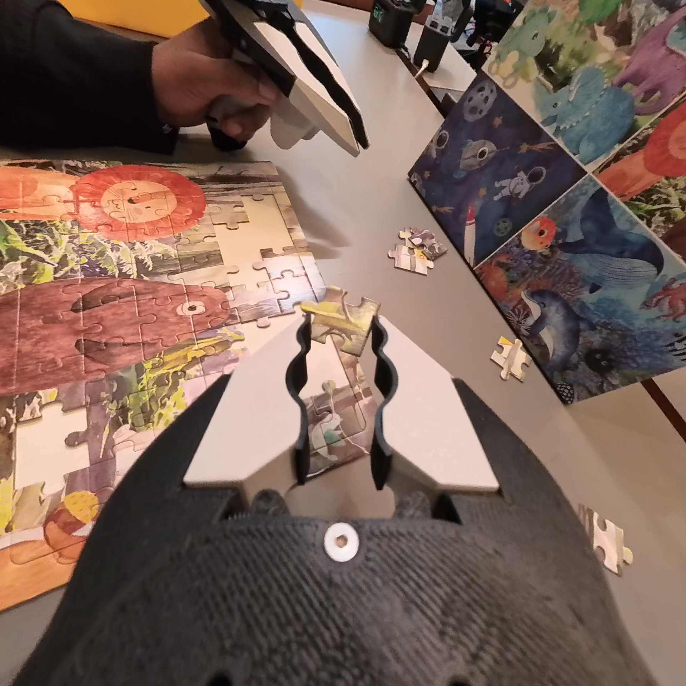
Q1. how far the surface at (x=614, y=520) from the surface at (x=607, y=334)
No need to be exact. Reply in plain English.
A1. The segment joining the surface at (x=614, y=520) and the surface at (x=607, y=334) has a length of 0.14 metres.

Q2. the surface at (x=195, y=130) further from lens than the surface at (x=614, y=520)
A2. Yes

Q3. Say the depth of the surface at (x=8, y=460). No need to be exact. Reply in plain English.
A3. From where the picture was taken, the surface at (x=8, y=460) is about 0.15 metres away.

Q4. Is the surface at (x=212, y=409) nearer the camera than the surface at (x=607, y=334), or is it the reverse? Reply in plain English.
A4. Of the surface at (x=212, y=409) and the surface at (x=607, y=334), the shallower in depth is the surface at (x=212, y=409).

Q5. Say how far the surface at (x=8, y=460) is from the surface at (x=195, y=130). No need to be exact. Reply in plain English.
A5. Measured in 3D, the distance from the surface at (x=8, y=460) to the surface at (x=195, y=130) is 0.32 metres.

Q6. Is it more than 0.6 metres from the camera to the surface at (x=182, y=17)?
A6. No

